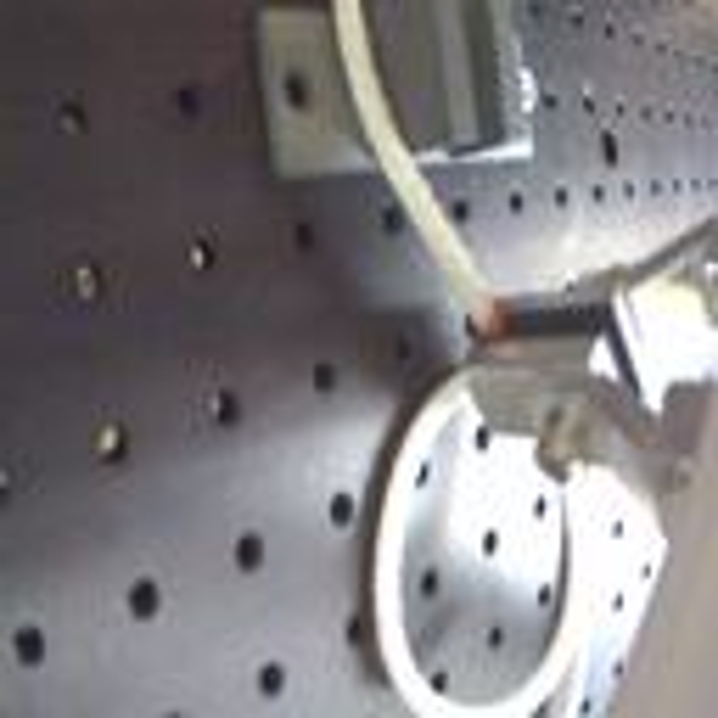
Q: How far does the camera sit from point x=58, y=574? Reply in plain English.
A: Estimated at 100 millimetres.
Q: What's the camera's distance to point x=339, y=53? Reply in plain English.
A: Roughly 129 millimetres.
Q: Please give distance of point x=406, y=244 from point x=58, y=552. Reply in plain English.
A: 96 millimetres or so.
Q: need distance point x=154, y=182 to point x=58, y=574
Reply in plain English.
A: Approximately 60 millimetres.
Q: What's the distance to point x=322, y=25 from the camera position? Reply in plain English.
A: 126 millimetres.
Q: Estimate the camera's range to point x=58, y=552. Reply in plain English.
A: The camera is 100 millimetres from point x=58, y=552.
